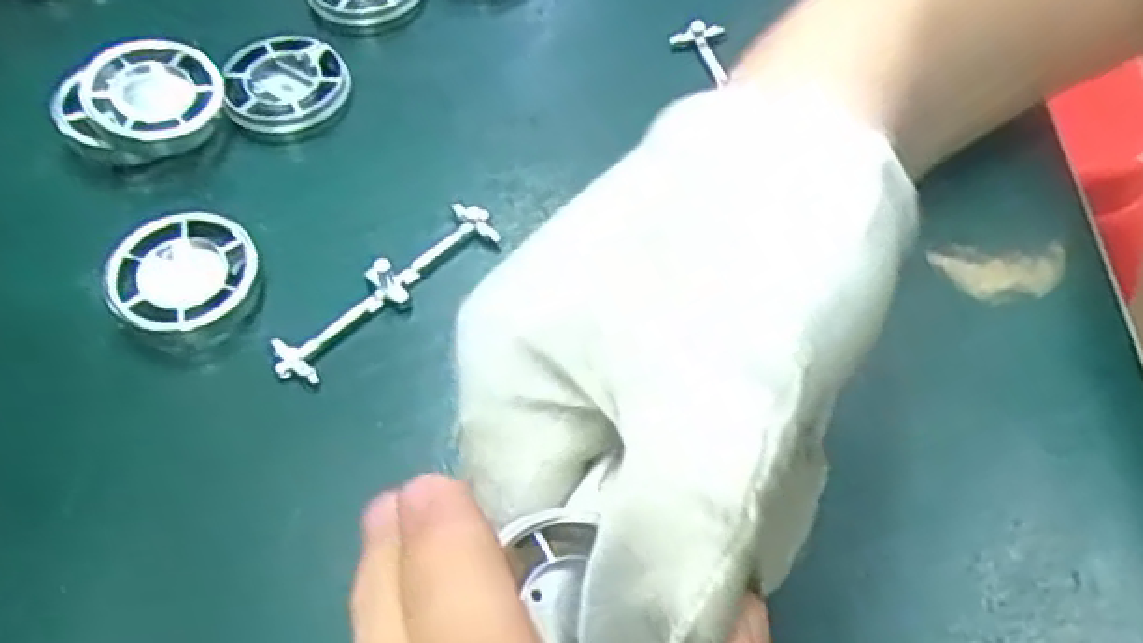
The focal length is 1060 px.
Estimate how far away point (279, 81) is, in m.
0.326
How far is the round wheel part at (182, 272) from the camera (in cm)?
28.6
